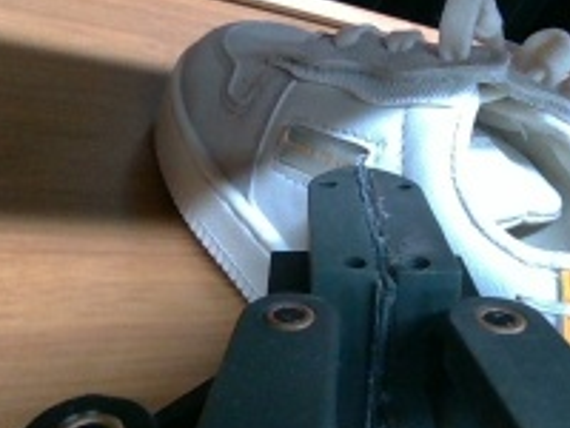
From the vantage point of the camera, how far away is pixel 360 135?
14.1cm

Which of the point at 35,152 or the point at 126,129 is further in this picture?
the point at 126,129

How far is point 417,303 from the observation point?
80mm

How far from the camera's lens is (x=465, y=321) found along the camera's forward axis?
7.2cm

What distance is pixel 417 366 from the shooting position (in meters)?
0.08

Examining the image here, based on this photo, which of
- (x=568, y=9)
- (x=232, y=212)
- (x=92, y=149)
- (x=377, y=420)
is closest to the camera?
(x=377, y=420)

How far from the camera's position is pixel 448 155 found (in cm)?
13.4

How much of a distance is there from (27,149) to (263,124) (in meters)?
0.06

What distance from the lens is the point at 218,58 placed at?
6.74 inches

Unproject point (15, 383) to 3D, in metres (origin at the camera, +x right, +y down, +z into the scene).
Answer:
(-0.049, 0.031, 0.115)

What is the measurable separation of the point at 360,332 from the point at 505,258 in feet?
0.17

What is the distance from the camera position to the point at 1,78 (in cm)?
17.3

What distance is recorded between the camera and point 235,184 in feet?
0.48

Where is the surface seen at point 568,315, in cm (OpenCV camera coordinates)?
(5.6, 2.0, 12.1)

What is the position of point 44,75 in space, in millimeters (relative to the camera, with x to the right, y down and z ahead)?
(-70, -40, 181)

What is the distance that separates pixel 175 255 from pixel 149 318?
0.02m

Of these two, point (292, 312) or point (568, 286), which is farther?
point (568, 286)

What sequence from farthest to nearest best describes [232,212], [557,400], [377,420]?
[232,212]
[377,420]
[557,400]

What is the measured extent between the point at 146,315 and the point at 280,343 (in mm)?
77

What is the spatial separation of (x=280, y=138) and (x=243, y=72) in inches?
1.15

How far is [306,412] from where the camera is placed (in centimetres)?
5.7

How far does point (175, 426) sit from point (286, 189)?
0.273ft

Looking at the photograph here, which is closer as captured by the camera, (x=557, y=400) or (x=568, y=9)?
(x=557, y=400)
